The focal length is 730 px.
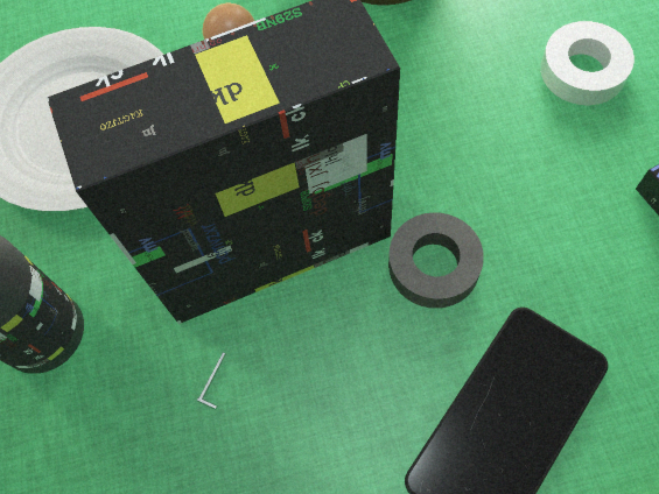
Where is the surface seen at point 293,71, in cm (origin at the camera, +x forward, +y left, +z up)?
(34.3, 1.7, 8.3)

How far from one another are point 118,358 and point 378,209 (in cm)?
20.1

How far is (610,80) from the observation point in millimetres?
538

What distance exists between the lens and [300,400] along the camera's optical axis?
47.3cm

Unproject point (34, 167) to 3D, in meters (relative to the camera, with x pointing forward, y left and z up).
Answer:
(0.550, 0.223, 0.061)

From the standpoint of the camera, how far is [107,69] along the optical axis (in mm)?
584

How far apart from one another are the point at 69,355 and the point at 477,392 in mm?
271

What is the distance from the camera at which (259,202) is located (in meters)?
0.398

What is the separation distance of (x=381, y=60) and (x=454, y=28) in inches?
10.73

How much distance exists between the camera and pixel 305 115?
13.56 inches

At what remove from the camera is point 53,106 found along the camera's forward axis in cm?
34.2

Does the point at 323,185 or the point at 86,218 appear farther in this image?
the point at 86,218

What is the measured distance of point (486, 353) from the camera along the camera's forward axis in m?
0.471

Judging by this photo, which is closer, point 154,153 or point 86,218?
point 154,153

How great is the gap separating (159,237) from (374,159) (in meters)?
0.126

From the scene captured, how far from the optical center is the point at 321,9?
1.174 feet

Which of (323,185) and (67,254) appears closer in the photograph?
(323,185)
